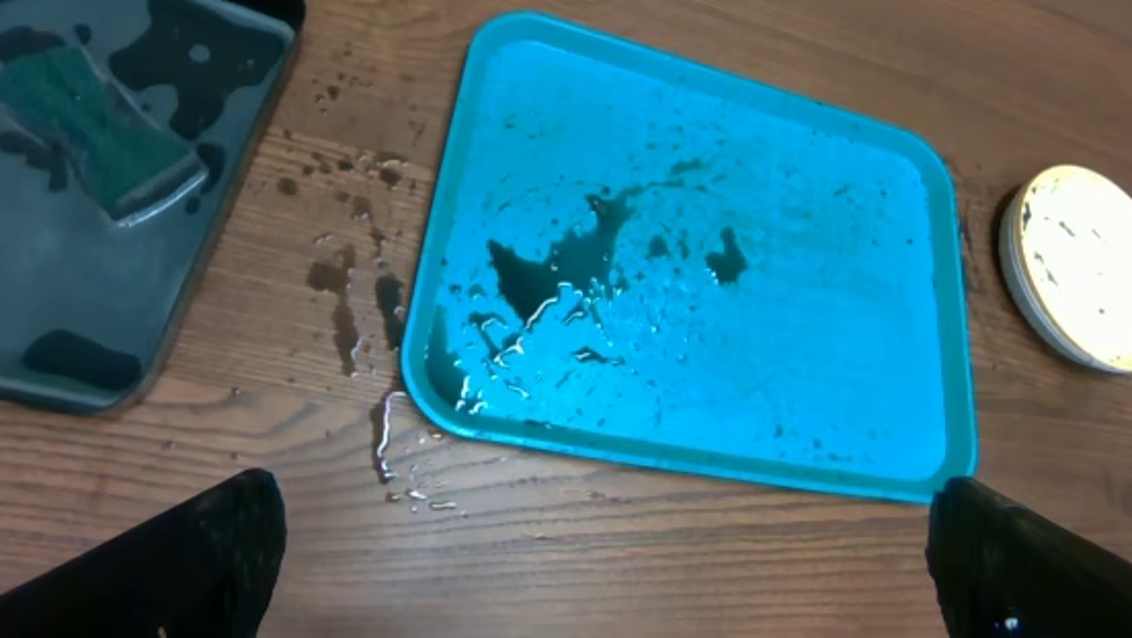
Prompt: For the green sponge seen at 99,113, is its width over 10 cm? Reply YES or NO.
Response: NO.

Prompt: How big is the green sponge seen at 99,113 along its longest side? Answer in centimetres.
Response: Approximately 11.4 cm.

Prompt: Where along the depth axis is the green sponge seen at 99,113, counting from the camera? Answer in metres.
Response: Approximately 0.371 m.

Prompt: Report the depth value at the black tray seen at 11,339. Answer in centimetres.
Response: Approximately 33.0 cm.

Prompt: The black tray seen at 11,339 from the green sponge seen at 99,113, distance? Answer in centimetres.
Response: Approximately 13.0 cm.

